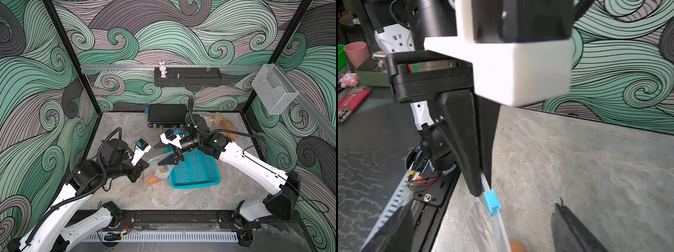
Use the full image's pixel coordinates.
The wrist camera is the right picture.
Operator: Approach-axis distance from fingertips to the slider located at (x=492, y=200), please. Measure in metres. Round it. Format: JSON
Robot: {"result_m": 0.03}
